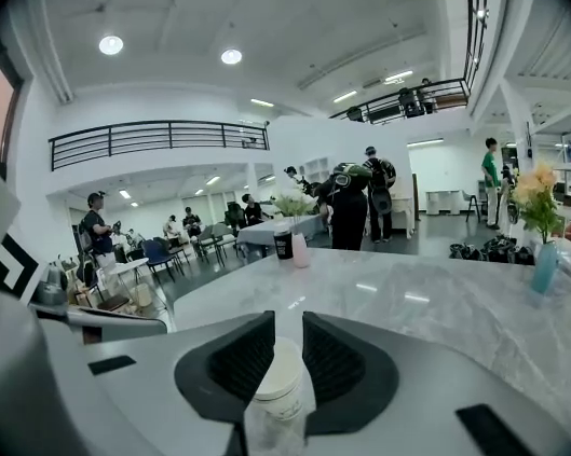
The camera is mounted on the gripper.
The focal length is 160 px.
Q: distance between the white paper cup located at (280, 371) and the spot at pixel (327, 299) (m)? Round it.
0.2

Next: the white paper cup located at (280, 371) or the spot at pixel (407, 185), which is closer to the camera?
white paper cup located at (280, 371)

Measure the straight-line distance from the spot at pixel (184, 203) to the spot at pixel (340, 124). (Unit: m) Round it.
5.0

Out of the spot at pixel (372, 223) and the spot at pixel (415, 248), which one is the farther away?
spot at pixel (372, 223)

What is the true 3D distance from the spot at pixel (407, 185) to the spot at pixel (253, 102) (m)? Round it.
5.4

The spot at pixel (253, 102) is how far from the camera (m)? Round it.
4.8

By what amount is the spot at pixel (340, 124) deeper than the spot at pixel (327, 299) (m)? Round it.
3.0

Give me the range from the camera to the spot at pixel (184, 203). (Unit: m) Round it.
4.7

